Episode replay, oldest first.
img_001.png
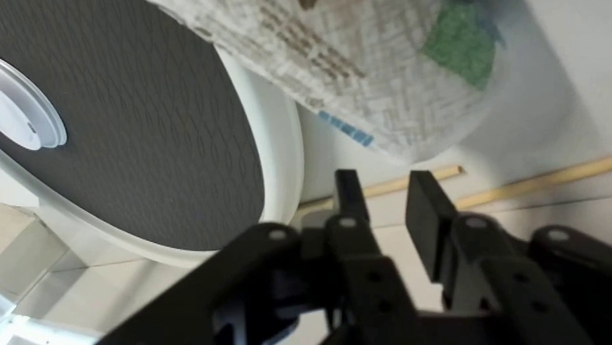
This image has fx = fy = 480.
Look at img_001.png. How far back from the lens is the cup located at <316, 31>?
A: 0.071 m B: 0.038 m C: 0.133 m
C: 0.133 m

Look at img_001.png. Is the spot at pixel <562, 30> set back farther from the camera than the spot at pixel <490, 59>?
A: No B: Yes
B: Yes

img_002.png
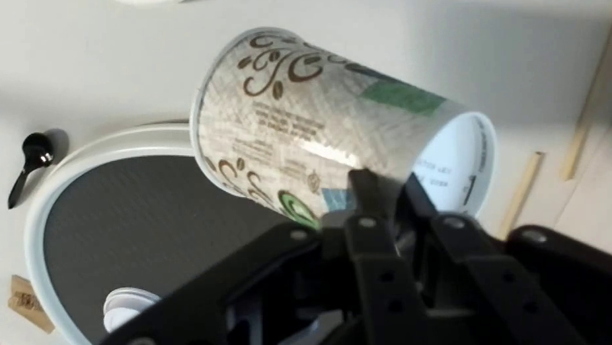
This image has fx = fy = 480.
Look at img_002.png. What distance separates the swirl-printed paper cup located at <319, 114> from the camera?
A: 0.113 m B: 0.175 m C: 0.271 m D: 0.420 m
B: 0.175 m

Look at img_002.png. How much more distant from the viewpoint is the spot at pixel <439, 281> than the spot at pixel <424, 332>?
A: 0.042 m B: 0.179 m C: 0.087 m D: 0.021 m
A: 0.042 m

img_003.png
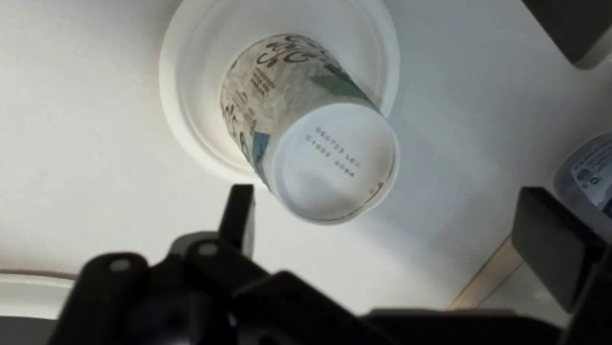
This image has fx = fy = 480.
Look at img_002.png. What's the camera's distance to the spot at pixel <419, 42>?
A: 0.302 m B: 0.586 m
A: 0.302 m

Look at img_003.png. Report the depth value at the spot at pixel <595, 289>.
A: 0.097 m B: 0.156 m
A: 0.097 m

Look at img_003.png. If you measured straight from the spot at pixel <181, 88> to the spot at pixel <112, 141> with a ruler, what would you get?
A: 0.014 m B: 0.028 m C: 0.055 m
C: 0.055 m

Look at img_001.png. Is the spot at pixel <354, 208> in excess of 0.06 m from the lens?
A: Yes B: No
A: Yes

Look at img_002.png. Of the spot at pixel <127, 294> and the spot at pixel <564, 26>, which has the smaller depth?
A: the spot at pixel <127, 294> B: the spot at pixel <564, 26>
B: the spot at pixel <564, 26>

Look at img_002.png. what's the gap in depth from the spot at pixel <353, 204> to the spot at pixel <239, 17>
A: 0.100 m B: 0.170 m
B: 0.170 m

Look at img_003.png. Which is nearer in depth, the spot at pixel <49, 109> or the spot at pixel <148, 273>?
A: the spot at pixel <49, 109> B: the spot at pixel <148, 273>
B: the spot at pixel <148, 273>

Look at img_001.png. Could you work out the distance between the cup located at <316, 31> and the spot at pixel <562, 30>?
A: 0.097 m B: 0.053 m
A: 0.097 m

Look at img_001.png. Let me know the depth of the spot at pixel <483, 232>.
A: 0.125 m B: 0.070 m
A: 0.125 m

